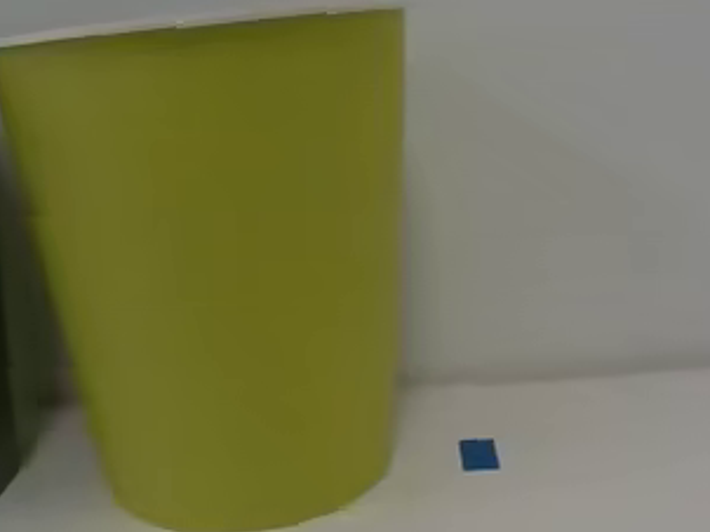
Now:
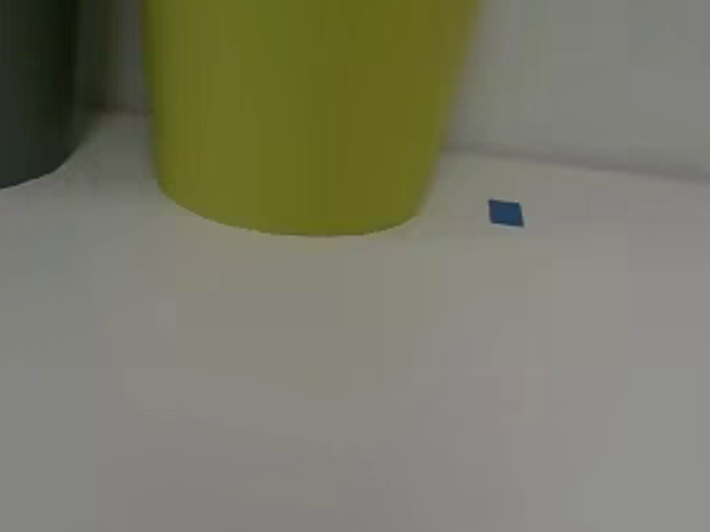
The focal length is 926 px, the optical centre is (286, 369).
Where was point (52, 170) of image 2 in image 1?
[3, 490]
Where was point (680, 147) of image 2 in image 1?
[650, 337]
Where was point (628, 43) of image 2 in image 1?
[570, 249]
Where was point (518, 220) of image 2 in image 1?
[492, 459]
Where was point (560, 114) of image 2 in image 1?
[519, 328]
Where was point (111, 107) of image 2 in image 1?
[67, 400]
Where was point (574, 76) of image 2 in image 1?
[524, 290]
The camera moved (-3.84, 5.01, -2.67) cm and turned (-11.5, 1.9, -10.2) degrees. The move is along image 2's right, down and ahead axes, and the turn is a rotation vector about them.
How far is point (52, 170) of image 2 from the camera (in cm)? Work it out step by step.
Match in image 1: (3, 490)
Lens distortion: small
Without the rotation = (3, 490) rotated by (11.5, -1.9, 10.2) degrees = (-31, 249)
Disparity in x = -31 − 52 = -83 px
Pixels from centre = -31 − 286 = -317 px
Depth = (focal length × move right − pixels from centre × move ahead) / disparity = (926 × (-3.84) − (-317) × (-2.67)) / (-83) = (-3555.84 − 846.39) / (-83) = -4402.23 / (-83) = 53.0 cm
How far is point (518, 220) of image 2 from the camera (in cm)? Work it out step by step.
Match in image 1: (492, 459)
Lens distortion: small
Without the rotation = (492, 459) rotated by (11.5, -1.9, 10.2) degrees = (457, 306)
Disparity in y = 306 − 220 = 86 px
Pixels from centre = 306 − 369 = -63 px
Depth = (focal length × move down − pixels from centre × move ahead) / disparity = (926 × 5.01 − (-63) × (-2.67)) / 86 = (4639.26 − 168.21) / 86 = 4471.05 / 86 = 52.0 cm
